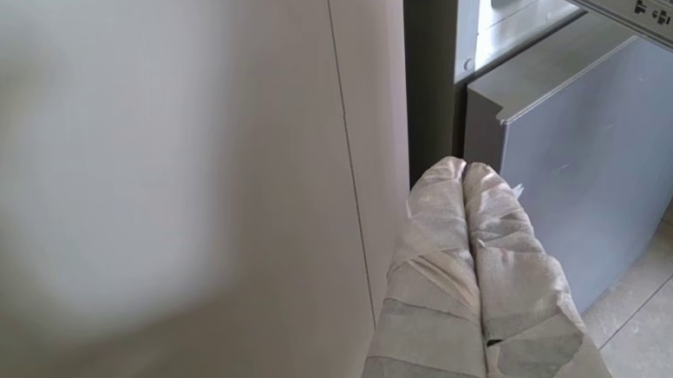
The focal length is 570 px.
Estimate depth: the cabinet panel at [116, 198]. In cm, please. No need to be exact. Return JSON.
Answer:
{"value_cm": 37}
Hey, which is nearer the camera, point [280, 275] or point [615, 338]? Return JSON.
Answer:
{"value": "point [280, 275]"}
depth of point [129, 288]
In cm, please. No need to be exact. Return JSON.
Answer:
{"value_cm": 42}
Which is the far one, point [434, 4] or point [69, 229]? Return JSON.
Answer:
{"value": "point [434, 4]"}
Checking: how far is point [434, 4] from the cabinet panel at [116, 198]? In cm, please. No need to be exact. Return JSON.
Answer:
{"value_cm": 27}
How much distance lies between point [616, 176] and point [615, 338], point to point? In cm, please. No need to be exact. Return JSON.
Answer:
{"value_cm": 56}
